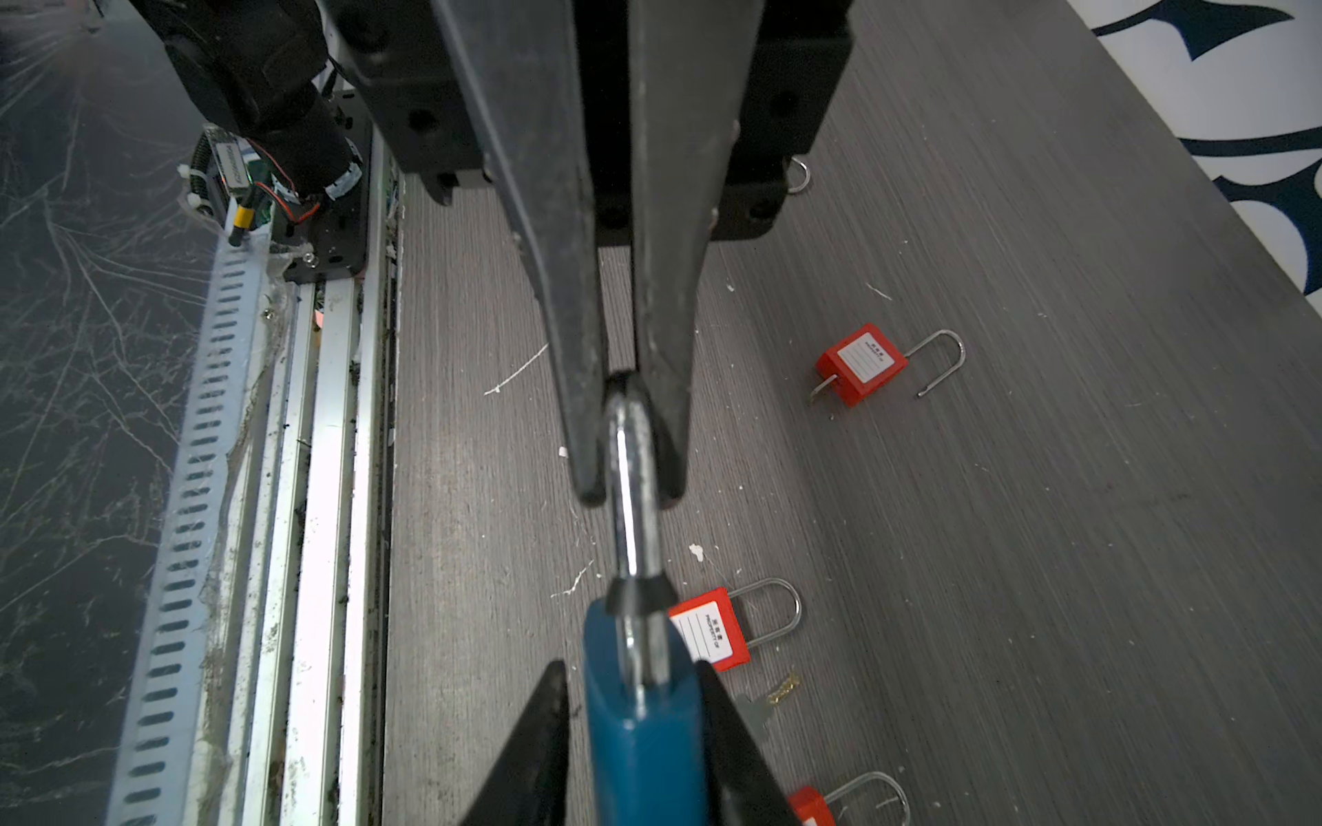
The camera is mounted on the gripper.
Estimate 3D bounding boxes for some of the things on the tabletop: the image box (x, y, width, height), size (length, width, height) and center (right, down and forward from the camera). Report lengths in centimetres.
1. red padlock: [809, 324, 157, 83], [10.9, 5.0, 2.3], [15.5, -3.0, 34.0] cm

